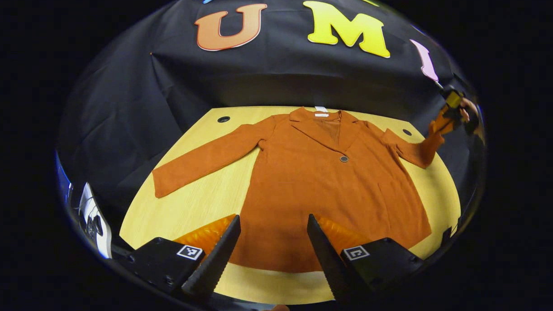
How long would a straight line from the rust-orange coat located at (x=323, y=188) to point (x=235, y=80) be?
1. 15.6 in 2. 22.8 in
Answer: 2.
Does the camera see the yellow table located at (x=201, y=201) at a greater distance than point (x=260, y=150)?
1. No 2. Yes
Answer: 1.
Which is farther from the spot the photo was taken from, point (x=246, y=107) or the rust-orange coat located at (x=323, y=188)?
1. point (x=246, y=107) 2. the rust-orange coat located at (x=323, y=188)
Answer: 1.
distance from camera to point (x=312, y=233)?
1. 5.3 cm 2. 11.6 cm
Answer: 2.
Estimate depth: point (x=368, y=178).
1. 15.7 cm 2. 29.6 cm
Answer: 2.
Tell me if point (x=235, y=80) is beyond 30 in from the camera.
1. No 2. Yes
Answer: 1.
